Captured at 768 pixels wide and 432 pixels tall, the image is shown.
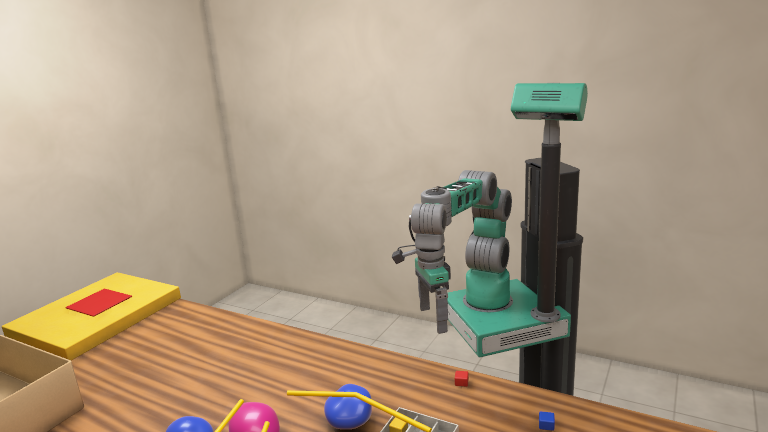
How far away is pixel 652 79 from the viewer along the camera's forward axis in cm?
234.7

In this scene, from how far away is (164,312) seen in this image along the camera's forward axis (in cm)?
204.6

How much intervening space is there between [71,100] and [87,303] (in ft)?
3.90

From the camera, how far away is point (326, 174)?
3.33 metres

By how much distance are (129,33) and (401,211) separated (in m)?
1.72

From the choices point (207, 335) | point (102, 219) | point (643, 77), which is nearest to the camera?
point (207, 335)

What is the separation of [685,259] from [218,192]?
2.67m

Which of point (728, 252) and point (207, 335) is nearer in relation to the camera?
point (207, 335)

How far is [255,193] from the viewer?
365.4 centimetres

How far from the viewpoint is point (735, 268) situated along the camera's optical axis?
2.43 metres

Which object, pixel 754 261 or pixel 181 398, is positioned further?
pixel 754 261

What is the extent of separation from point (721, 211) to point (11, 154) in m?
3.09

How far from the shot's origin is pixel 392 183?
10.255ft

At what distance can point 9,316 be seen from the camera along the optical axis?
8.413 feet

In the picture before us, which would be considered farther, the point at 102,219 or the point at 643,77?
the point at 102,219

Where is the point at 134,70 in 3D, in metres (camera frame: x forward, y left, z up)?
(2.994, 1.327, 0.774)

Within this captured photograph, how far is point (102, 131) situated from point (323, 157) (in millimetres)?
1165

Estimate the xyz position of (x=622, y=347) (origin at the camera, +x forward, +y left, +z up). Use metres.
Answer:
(2.789, -1.181, -0.651)

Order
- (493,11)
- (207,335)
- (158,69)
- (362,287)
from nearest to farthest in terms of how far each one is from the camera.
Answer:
1. (207,335)
2. (493,11)
3. (158,69)
4. (362,287)

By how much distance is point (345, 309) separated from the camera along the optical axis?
3510 mm

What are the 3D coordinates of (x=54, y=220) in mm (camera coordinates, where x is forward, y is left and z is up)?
(2700, 1580, -22)

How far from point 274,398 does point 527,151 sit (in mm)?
1728

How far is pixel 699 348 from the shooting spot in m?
2.61
